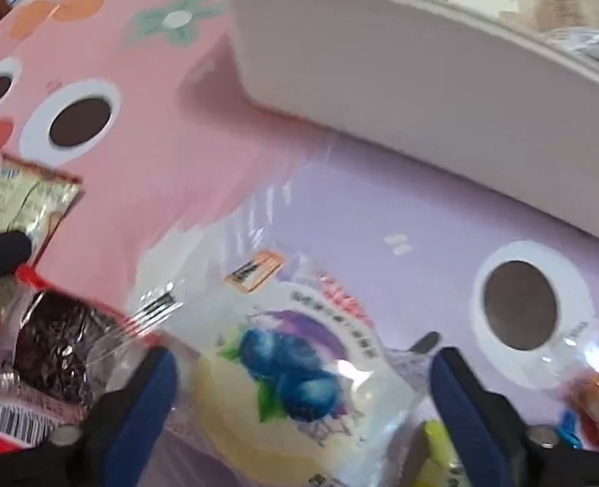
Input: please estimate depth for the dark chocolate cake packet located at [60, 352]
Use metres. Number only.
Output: 0.128
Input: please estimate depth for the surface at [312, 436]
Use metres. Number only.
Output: 0.102
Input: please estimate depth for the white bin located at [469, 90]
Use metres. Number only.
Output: 0.133
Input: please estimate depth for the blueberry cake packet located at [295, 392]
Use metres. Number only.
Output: 0.106
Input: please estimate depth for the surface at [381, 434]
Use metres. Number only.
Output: 0.108
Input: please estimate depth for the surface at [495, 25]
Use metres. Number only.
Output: 0.106
